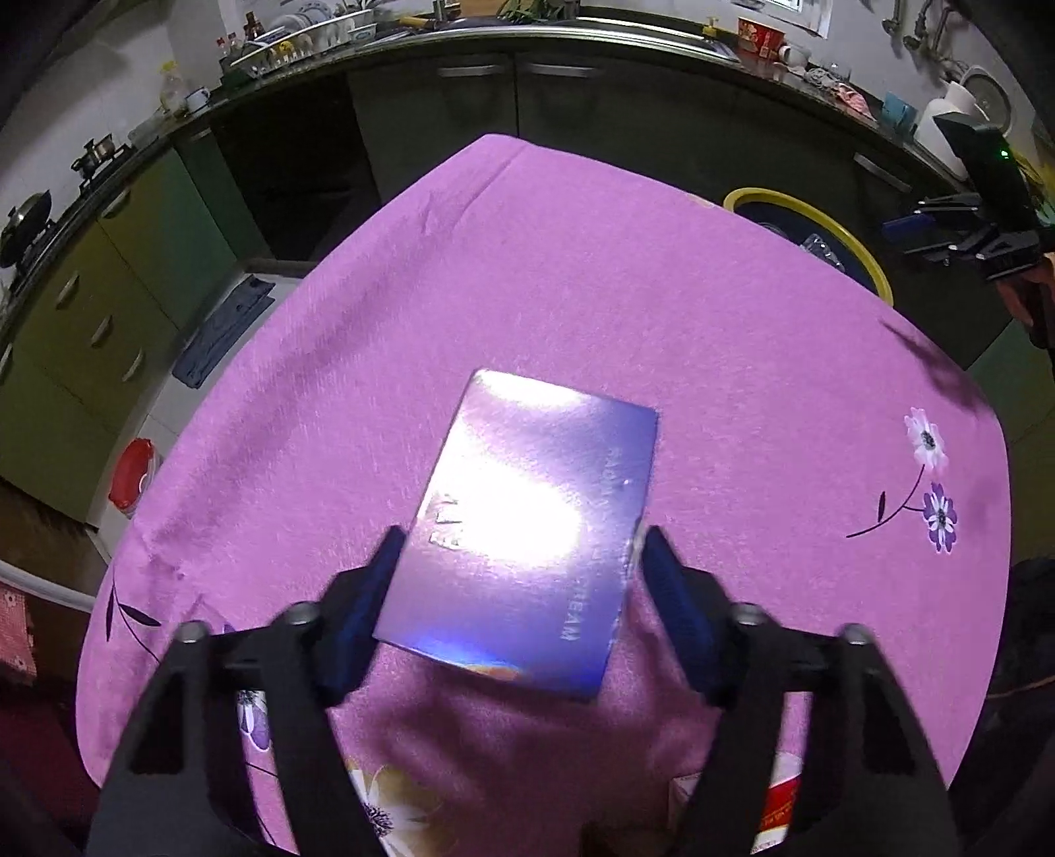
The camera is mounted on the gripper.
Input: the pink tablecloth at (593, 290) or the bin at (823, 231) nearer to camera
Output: pink tablecloth
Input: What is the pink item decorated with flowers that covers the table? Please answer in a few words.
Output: A floral tablecloth
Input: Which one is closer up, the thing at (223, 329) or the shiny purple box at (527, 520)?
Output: shiny purple box
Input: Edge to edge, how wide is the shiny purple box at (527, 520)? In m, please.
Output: 0.053
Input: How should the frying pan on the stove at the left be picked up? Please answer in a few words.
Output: By its handle, with care
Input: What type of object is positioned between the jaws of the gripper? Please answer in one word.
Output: Box
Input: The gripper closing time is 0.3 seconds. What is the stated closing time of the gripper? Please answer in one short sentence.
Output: The gripper closing time is 0.3 seconds.
